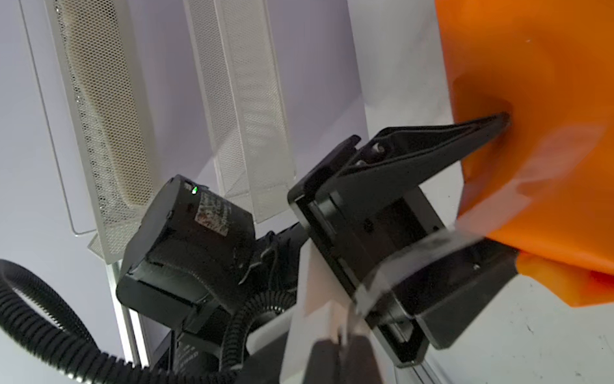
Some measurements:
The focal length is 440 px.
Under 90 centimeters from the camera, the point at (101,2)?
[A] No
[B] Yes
B
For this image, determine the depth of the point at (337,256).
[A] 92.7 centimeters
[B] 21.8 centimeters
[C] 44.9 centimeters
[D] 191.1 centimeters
B
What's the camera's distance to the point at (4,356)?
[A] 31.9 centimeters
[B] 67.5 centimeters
B
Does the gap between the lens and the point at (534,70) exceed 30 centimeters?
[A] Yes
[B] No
B
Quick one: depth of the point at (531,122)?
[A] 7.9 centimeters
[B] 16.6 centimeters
B
